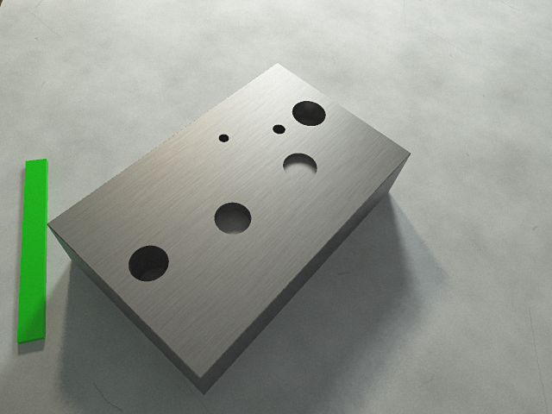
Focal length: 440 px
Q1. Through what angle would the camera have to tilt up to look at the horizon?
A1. approximately 58°

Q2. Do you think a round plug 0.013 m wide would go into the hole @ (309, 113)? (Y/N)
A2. Y

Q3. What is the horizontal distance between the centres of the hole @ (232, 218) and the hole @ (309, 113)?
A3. approximately 0.099 m

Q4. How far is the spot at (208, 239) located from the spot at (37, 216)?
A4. approximately 0.127 m

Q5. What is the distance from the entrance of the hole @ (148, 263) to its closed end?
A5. approximately 0.031 m

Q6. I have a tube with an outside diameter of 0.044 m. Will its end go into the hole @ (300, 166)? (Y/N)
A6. N

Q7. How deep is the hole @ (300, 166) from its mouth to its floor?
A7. approximately 0.004 m

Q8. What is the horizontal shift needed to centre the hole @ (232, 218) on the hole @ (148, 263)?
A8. approximately 0.053 m

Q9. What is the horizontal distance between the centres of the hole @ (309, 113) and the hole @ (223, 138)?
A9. approximately 0.063 m

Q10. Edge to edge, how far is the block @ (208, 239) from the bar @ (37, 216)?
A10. approximately 0.015 m

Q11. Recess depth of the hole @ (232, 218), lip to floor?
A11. approximately 0.009 m

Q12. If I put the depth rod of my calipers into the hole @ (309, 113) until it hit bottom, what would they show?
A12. approximately 0.014 m

